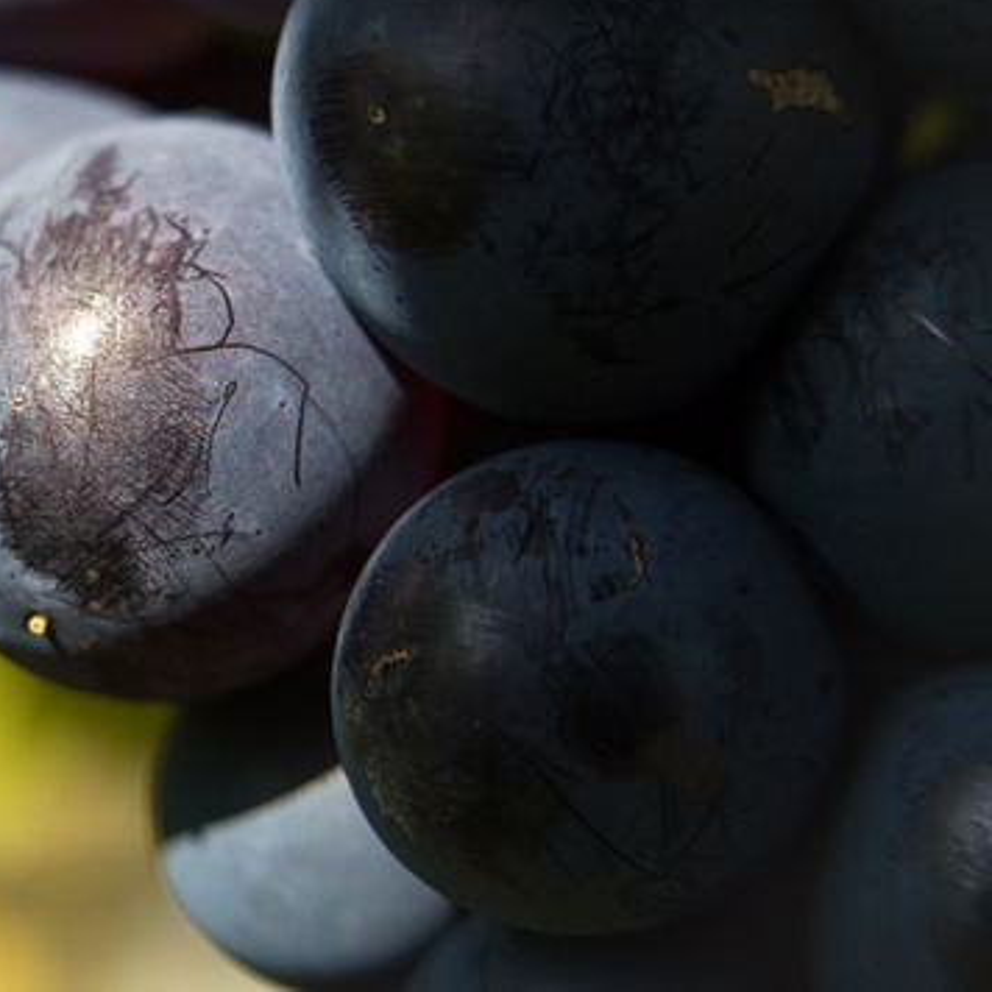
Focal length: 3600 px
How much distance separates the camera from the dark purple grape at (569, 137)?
The depth is 10.1 cm.

